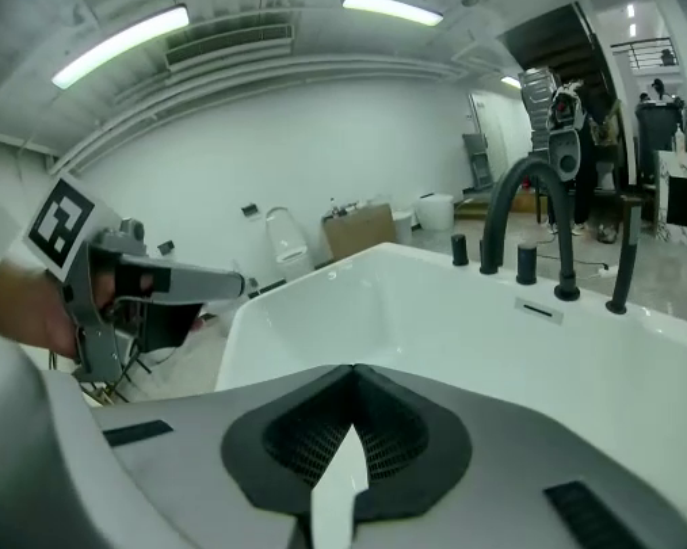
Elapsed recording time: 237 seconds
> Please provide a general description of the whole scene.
A wide-angle view shows an indoor room with white walls, exposed ceiling pipes and a large white tub with dark fittings. A hand holds a grey device bearing a black-and-white square marker on the left. Assorted items stand along the far wall, and equipment is visible in the background on the right.
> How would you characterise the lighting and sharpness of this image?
The scene is lit by overhead fluorescent lights with a slight greenish cast, and the image is somewhat soft.
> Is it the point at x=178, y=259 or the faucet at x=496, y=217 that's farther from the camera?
the point at x=178, y=259
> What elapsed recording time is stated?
237 seconds
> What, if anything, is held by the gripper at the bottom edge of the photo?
Nothing is clearly held.
